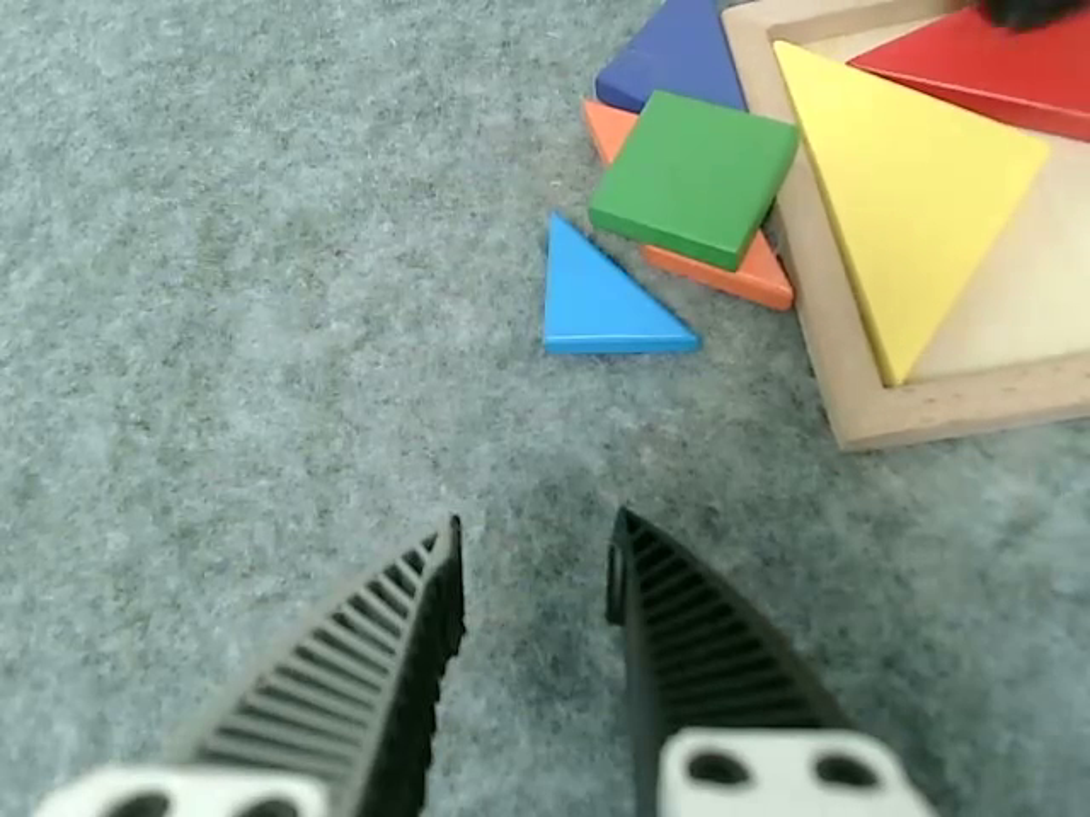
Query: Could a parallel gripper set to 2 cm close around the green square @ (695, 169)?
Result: no
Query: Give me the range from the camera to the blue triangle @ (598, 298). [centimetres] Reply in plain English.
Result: I'd say 16.3 cm.
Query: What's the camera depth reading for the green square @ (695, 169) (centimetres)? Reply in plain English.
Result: Roughly 16.3 cm from the viewpoint.
